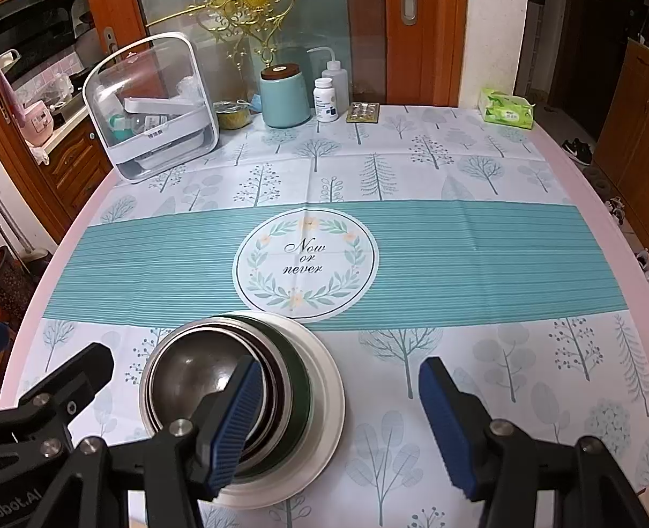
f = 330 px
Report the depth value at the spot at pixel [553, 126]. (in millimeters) ~2104 mm.
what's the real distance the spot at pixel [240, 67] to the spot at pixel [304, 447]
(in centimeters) ~85.2 cm.
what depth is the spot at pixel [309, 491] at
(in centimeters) ~26.3 cm.
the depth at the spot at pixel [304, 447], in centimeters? ~27.5 cm.
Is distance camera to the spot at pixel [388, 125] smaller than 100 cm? Yes.
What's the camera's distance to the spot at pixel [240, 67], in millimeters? ~733 mm.
